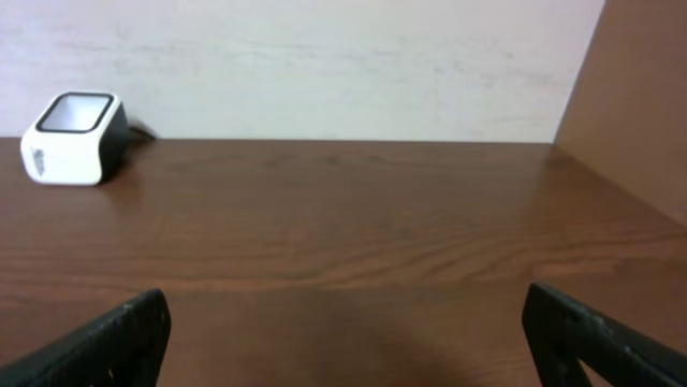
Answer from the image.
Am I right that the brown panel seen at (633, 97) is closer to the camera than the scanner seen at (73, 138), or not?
No.
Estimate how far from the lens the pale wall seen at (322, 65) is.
52.6 centimetres.
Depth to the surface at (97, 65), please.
49.5 centimetres.
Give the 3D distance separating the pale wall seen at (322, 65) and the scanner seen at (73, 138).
33.6 centimetres.
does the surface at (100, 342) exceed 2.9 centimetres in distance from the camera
Yes.
